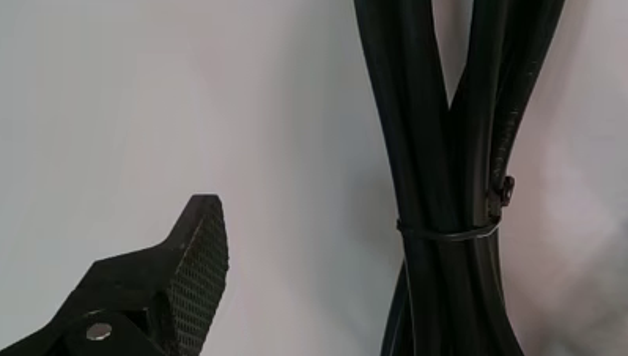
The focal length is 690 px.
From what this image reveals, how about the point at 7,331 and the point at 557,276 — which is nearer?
the point at 557,276

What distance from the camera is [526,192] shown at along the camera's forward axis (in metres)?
0.172

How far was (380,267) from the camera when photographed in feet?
0.661

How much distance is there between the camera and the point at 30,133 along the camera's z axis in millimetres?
255

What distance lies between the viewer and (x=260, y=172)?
21.2 cm

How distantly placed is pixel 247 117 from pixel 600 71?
0.334ft

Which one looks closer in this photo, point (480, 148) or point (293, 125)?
point (480, 148)

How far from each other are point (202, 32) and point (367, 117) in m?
0.057

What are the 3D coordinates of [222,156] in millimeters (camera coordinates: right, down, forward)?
(-27, -7, 216)

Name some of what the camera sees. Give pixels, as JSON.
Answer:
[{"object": "thick cord", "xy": [466, 22]}]

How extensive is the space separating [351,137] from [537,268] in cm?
6.2

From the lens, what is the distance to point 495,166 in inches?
6.11

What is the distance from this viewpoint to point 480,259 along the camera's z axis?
0.496 feet

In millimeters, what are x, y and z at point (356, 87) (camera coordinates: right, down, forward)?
(12, -25, 186)

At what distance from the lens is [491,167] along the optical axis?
0.156 m

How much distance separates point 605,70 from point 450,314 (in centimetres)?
6.7

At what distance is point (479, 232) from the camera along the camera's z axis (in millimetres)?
149

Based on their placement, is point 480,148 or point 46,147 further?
point 46,147
